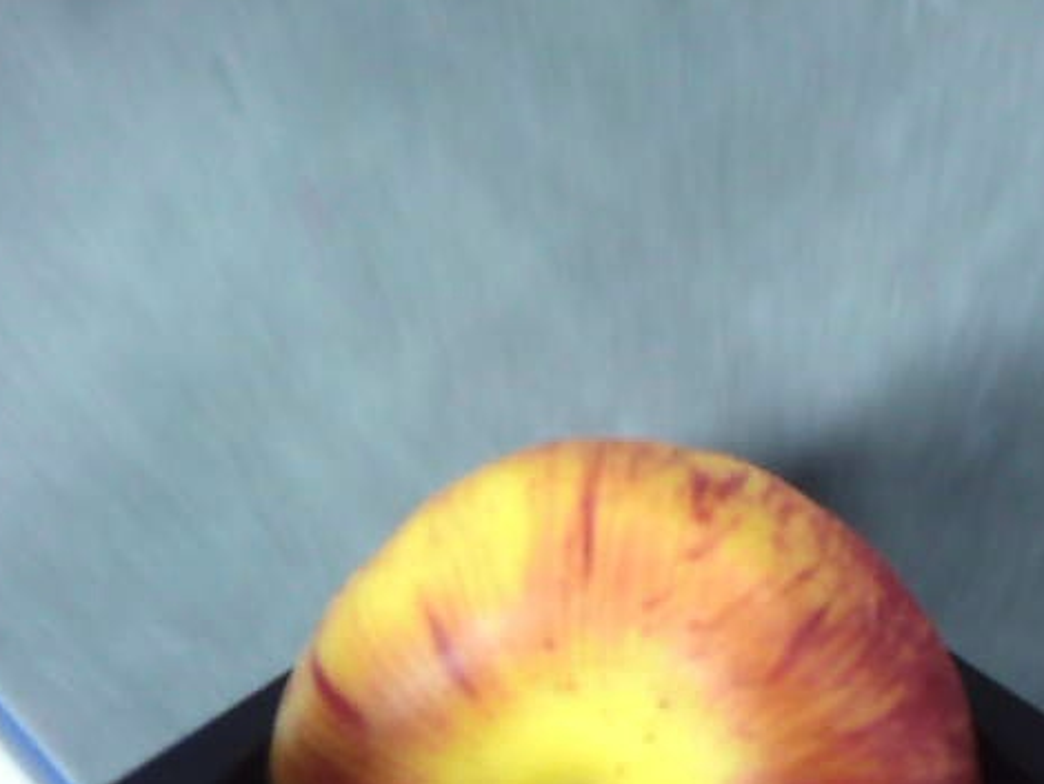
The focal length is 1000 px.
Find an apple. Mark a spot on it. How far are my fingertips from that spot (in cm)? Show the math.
Where the fingertips would meet: at (632, 679), depth ≈ 12.3 cm
Apple: at (629, 718), depth ≈ 8.2 cm
Ahead = object depth - fingertip depth = 8.2 - 12.3 = -4.1 cm
Right of the fingertips ≈ -0.1 cm
Down from the fingertips ≈ -0.7 cm
Total distance = sqrt(ahead^2 + right^2 + down^2) = sqrt((-4.1)^2 + (-0.1)^2 + (-0.7)^2) = 4.2 cm
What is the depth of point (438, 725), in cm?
8.3
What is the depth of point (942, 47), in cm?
24.6
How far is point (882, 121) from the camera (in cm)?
24.5
